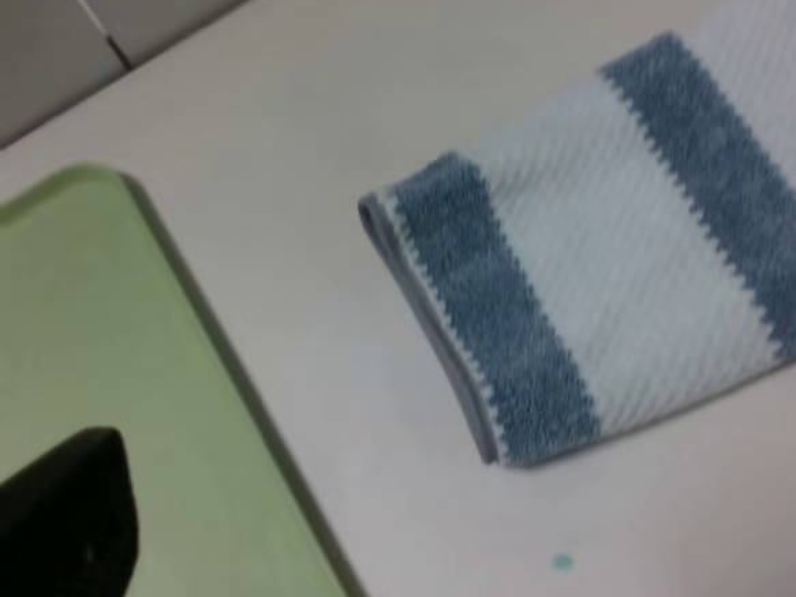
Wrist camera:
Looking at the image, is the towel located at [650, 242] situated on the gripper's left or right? right
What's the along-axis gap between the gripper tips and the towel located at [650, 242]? ~29.7 cm
